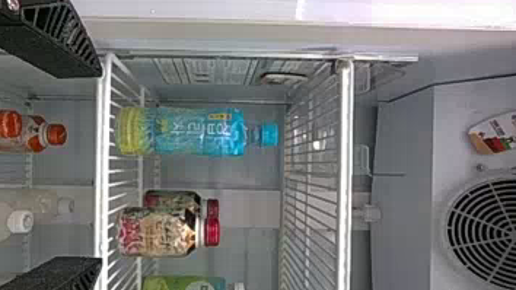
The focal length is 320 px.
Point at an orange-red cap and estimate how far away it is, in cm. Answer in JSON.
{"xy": [9, 124], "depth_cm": 42.1}
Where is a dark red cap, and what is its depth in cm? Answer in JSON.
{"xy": [213, 225], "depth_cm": 41.2}
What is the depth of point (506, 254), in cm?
44.0
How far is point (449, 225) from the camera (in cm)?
48.7
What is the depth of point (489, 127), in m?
0.459
